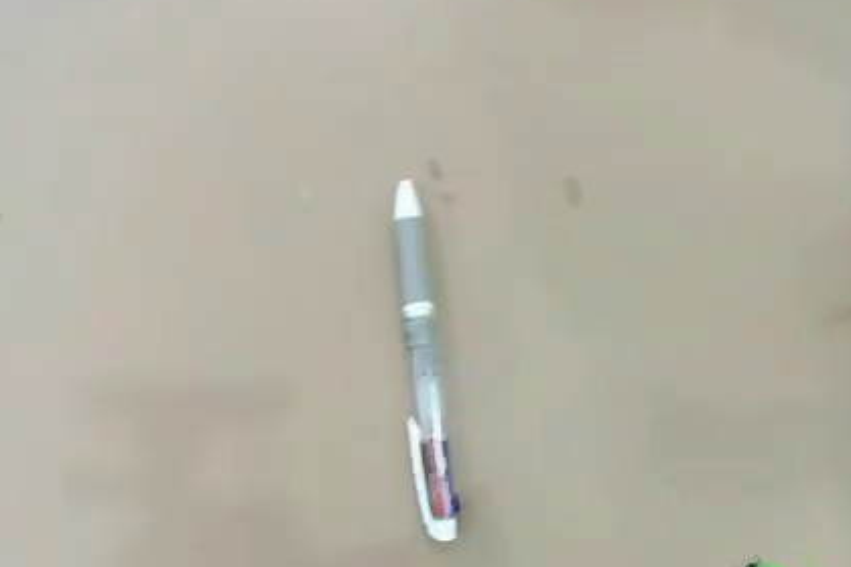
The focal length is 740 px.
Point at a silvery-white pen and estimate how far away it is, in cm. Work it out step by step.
Position in the image: (425, 427)
Endpoints: (398, 186), (442, 539)
Span in the image = √((442 − 398)² + (539 − 186)²) = 356 px
Actual span ≈ 14.0 cm
Distance from the camera = focal length × actual span ÷ span in the image = 740 × 14.0 ÷ 356 = 29.1 cm
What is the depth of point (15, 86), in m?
0.26
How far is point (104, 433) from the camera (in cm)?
26.2
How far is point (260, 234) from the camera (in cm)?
27.8
